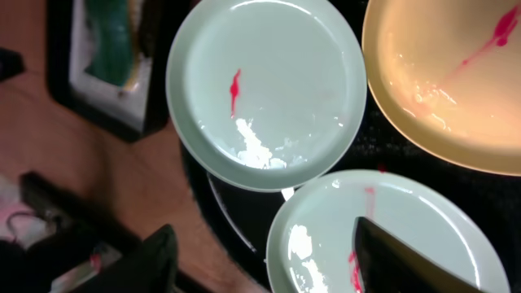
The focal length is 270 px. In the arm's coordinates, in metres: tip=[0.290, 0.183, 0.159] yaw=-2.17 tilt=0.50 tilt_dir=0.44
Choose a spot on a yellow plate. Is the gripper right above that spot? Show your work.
Yellow plate: pixel (442, 44)
Where the gripper would land: (333, 157)
Gap right in the image ~ 0.071 m
Gap up in the image ~ 0.088 m
Image right, in the arm's axes = (cos(yaw), sin(yaw)) = (cos(-2.17), sin(-2.17)) = (-0.564, -0.826)
Image up, in the arm's axes = (-sin(yaw), cos(yaw)) = (0.826, -0.564)
Move = gap right * image right + gap up * image up = 0.071 * (-0.564, -0.826) + 0.088 * (0.826, -0.564) = (0.033, -0.108) m
New position = tip + move = (0.290, 0.183) + (0.033, -0.108) = (0.323, 0.075) m
Distance to move = sqrt(0.033**2 + (-0.108)**2) = 0.113 m
Lined up (within 0.02 m)? 0.113 >= 0.02, so no
